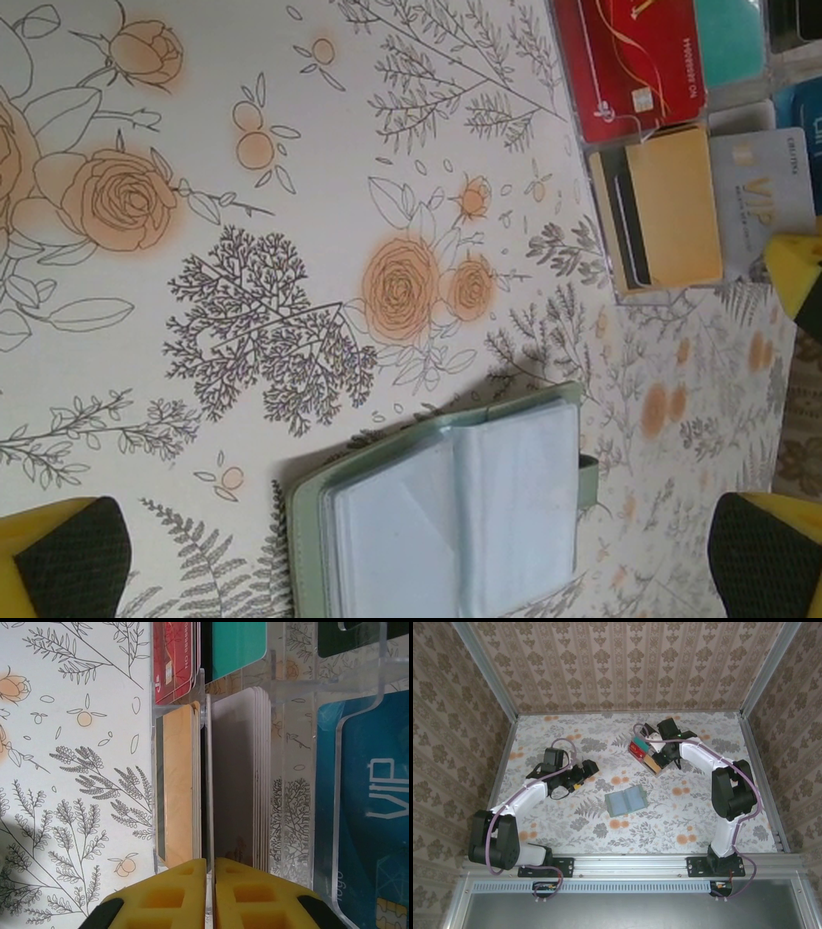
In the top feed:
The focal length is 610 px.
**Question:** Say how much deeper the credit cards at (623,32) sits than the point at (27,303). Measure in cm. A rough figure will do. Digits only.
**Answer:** 13

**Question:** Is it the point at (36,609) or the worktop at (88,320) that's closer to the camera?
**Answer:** point at (36,609)

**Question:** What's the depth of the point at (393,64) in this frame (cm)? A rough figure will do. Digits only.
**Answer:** 22

